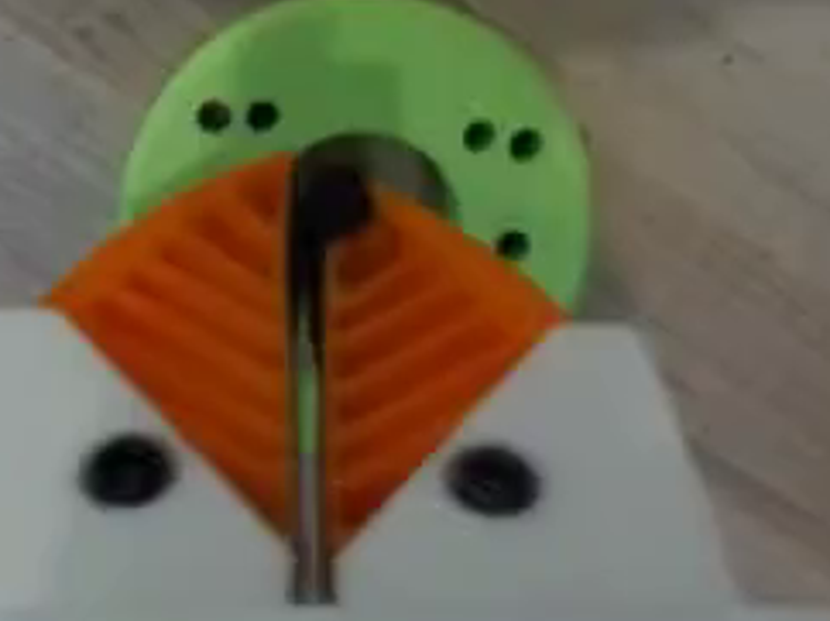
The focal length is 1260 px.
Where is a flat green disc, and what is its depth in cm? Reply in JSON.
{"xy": [341, 63], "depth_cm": 22.7}
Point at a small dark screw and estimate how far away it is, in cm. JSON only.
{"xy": [327, 193], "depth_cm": 18.5}
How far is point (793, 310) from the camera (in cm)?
25.7
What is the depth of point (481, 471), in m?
0.144
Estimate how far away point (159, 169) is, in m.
0.221
